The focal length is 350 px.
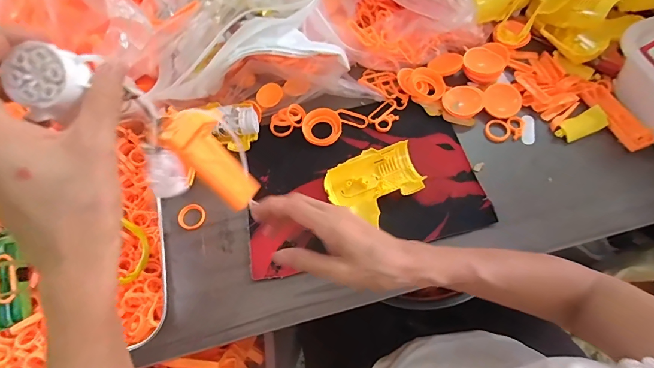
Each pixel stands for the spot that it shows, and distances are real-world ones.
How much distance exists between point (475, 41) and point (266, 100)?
0.353 m

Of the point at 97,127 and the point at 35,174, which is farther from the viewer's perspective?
the point at 97,127

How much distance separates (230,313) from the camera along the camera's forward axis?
41.8 centimetres

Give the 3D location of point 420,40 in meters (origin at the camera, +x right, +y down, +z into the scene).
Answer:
(0.149, -0.229, 0.554)

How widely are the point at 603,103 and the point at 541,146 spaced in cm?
11.9

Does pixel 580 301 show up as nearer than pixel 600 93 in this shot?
Yes

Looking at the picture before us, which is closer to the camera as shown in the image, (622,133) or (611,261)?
(622,133)

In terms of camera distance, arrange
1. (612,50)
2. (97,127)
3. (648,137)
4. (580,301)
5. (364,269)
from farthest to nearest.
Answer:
1. (612,50)
2. (648,137)
3. (580,301)
4. (364,269)
5. (97,127)

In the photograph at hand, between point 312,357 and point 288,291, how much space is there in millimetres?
231

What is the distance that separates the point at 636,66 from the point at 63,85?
0.621 metres

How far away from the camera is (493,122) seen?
1.702ft

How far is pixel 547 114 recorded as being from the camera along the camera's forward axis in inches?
20.66

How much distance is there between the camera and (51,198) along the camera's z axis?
16.8cm

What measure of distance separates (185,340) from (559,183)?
525mm

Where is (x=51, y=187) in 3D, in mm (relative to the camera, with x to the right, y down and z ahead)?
(-134, 2, 168)

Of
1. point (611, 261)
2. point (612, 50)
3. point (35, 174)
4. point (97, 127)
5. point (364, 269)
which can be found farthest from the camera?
point (611, 261)

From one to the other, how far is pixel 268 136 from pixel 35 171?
37.4 centimetres

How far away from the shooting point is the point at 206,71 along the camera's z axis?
17.43 inches

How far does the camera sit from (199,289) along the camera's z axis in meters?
0.434

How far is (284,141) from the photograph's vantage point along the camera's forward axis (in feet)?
1.728

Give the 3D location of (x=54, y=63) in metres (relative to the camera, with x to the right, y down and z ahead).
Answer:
(-0.142, -0.063, 0.181)

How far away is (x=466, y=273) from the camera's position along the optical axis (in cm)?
31.6

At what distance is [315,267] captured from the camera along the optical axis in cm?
29.7
